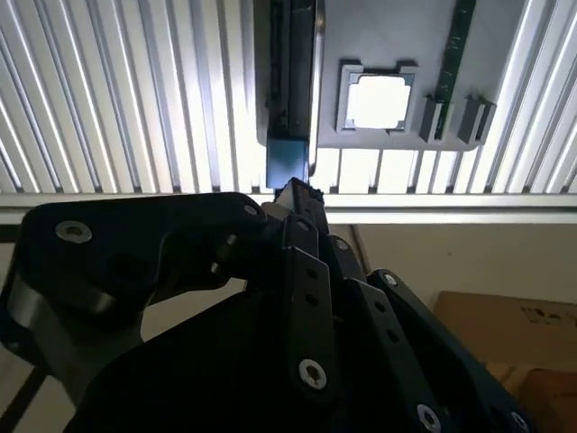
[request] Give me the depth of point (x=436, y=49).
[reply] 281 millimetres
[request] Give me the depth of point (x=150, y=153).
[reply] 342 millimetres
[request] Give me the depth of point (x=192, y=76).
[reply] 300 millimetres
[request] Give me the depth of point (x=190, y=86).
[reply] 304 millimetres
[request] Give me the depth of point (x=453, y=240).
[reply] 1146 millimetres
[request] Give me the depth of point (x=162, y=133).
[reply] 328 millimetres
